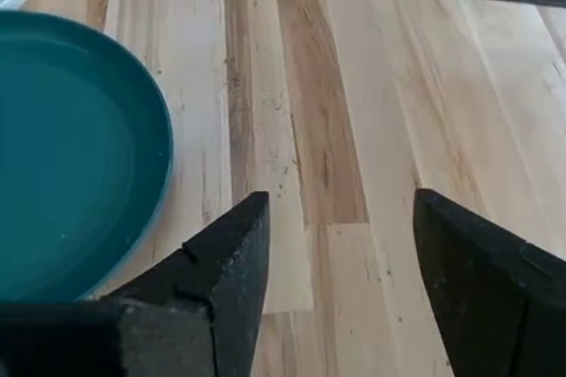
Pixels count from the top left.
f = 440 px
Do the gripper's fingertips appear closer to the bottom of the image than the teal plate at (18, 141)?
yes
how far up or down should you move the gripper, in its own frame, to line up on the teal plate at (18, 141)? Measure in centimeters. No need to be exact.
4 down
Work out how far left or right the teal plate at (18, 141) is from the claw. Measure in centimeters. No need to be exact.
18 left
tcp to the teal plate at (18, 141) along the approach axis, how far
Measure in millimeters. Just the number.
144
